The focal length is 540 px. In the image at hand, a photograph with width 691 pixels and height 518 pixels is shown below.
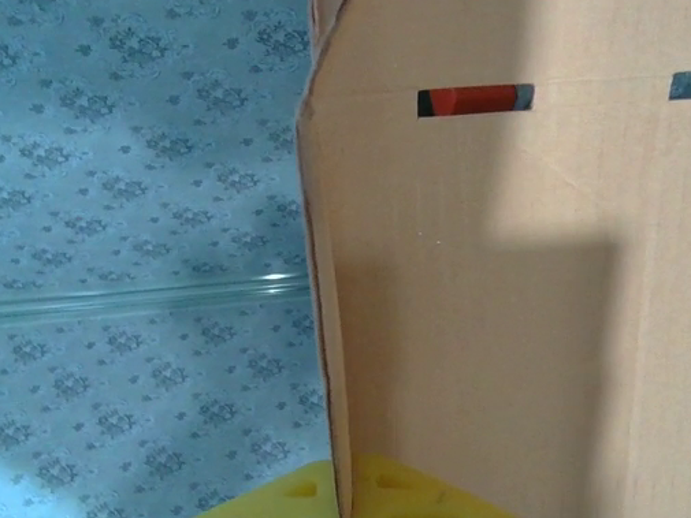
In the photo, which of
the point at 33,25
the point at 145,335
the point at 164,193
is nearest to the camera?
the point at 33,25

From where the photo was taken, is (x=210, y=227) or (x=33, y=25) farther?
(x=210, y=227)

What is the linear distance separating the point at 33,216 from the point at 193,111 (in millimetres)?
257

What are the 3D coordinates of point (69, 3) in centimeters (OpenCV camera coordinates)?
(-22.9, -21.2, 44.7)

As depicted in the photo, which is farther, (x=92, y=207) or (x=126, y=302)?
(x=126, y=302)

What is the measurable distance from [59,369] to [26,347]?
6.4 centimetres

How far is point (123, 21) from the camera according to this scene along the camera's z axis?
0.464 m

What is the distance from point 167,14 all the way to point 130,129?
0.450 ft

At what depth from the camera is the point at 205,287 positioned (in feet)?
2.546

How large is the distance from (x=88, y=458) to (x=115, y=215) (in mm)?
303

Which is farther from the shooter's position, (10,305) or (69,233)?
(10,305)

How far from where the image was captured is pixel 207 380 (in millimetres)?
709

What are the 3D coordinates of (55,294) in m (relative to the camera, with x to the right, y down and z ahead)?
(-0.416, 0.051, 0.758)

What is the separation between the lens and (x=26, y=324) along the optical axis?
0.751 meters

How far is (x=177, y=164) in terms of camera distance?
1.967 feet

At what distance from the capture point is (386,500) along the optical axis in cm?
7.5

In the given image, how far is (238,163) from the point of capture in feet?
2.002

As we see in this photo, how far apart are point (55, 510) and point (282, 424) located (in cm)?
28.2

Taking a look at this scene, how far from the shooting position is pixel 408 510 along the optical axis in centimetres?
7.2

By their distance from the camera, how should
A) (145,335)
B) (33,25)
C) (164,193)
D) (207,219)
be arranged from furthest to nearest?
1. (145,335)
2. (207,219)
3. (164,193)
4. (33,25)

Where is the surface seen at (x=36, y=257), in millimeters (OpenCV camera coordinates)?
(-406, -2, 695)

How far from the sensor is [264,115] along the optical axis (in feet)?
1.838

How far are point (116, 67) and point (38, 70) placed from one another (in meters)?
0.070
